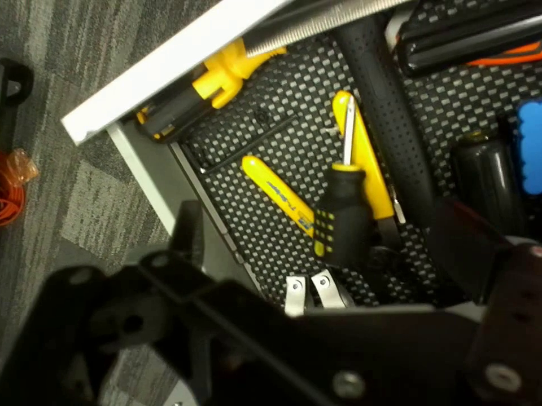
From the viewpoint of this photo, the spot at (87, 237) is 133.6 centimeters away.
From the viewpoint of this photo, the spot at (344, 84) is 24.7 centimeters away.
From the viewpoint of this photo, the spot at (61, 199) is 130.7 centimeters away.
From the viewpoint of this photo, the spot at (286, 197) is 27.3 centimeters away.
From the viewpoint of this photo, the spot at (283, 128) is 26.4 centimeters away.
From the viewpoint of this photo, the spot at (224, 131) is 27.4 centimeters away.
